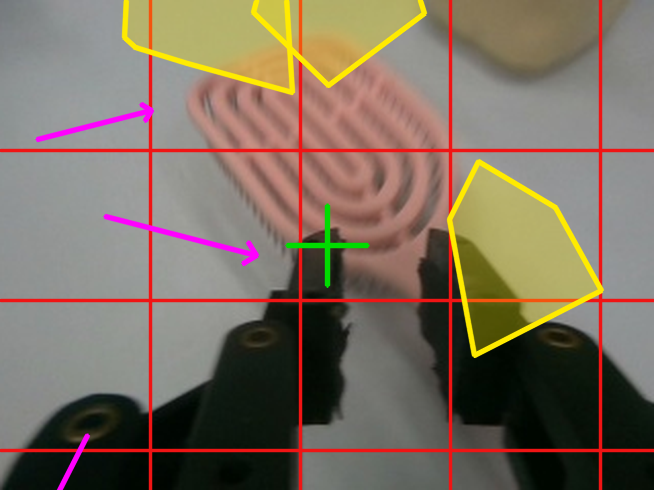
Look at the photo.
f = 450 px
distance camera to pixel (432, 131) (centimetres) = 15.8
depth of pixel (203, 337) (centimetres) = 15.6
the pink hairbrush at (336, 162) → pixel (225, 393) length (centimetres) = 10.7
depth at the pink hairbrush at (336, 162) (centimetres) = 15.5
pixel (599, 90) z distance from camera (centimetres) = 21.1
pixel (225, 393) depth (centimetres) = 6.1
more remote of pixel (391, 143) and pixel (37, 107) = pixel (37, 107)
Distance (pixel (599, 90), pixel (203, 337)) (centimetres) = 21.3
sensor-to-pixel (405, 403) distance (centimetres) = 14.3
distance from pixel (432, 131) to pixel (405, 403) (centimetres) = 9.4
